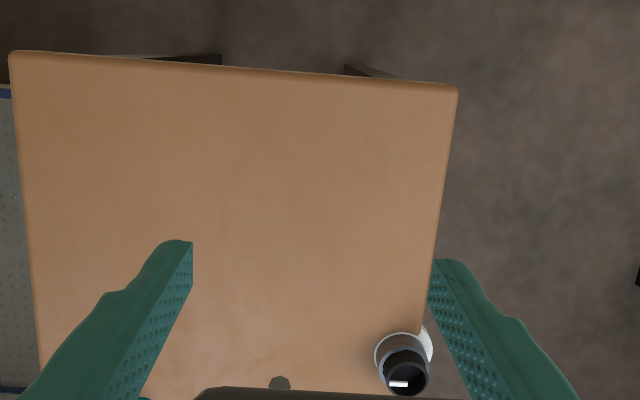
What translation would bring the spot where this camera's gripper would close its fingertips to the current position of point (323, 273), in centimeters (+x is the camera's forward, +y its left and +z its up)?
(31.9, -0.6, -4.9)

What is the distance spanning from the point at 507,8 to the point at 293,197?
37.14 inches

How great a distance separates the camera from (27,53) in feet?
1.386

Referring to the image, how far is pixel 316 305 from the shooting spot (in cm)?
49.6

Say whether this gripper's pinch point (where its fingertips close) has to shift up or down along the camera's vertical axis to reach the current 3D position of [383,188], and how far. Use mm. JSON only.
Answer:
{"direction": "up", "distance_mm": 35}

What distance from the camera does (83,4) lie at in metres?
1.129

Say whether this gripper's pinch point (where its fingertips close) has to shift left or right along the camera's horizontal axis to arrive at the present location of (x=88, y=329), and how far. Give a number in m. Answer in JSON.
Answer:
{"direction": "left", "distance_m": 0.049}

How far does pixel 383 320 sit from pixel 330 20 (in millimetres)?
848

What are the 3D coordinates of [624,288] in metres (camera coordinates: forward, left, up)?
(1.373, -0.857, -0.249)

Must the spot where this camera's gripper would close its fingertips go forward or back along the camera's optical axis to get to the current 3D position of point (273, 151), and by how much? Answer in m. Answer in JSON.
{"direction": "forward", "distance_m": 0.282}

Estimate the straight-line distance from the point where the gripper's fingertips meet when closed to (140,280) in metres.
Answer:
0.058

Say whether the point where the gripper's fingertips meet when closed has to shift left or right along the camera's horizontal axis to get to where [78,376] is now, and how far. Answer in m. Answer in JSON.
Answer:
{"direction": "left", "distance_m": 0.044}

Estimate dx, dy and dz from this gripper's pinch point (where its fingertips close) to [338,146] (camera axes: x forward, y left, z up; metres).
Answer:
(0.281, -0.019, 0.074)

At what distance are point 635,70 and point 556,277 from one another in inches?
22.41

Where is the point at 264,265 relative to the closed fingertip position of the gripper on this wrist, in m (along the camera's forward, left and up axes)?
(0.315, 0.052, -0.040)

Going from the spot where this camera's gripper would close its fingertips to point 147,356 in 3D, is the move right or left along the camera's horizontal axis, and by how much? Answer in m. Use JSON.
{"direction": "left", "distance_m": 0.039}

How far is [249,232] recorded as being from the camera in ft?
1.547

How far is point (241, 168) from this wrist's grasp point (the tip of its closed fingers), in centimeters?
29.9

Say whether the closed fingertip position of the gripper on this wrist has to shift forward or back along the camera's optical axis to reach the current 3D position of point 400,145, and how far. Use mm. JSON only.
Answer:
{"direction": "forward", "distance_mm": 282}

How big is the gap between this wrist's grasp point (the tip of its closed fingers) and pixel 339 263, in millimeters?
319
